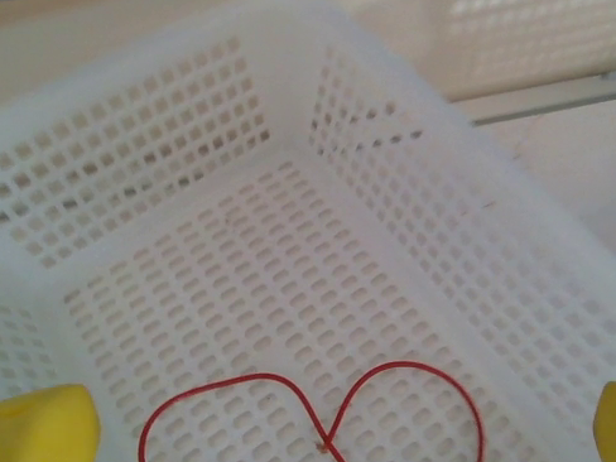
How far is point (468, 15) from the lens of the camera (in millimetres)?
325

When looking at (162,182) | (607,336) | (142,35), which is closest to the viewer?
(607,336)

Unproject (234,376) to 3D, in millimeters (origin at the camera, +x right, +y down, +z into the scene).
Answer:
(-41, 82, 282)

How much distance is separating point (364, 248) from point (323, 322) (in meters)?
0.054

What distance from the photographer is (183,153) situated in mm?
313

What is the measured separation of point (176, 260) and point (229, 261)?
34mm

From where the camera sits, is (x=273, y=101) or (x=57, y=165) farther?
(x=273, y=101)

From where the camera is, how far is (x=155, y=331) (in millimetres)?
297

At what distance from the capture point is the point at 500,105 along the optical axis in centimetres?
38.6

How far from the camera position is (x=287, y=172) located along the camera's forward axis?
0.340 metres

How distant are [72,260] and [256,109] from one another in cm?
14.8

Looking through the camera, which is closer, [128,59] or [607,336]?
[607,336]

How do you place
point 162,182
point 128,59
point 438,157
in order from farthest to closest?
1. point 162,182
2. point 128,59
3. point 438,157

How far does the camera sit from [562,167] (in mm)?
339

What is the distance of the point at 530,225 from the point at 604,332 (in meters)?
0.054

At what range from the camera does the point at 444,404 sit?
0.266 m

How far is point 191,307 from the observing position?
30.2 centimetres

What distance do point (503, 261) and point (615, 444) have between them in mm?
158

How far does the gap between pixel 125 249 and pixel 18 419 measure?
25.1cm

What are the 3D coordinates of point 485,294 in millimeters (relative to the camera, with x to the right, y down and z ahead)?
(93, 33, 256)

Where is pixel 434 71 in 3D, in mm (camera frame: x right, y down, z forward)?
(95, -120, 366)

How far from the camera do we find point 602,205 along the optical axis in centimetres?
32.2
